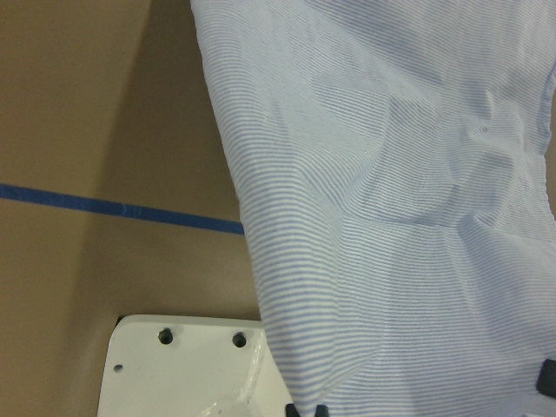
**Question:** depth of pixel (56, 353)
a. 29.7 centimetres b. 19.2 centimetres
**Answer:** a. 29.7 centimetres

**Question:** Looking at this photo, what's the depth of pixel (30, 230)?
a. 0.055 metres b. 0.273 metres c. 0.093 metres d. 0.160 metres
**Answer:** b. 0.273 metres

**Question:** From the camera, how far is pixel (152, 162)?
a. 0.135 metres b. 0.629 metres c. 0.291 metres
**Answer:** c. 0.291 metres

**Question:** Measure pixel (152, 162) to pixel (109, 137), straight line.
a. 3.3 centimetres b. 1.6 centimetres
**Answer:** a. 3.3 centimetres

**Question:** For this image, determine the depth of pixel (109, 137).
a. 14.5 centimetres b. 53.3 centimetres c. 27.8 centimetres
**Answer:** c. 27.8 centimetres

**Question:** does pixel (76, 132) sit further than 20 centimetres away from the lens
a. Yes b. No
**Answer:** a. Yes

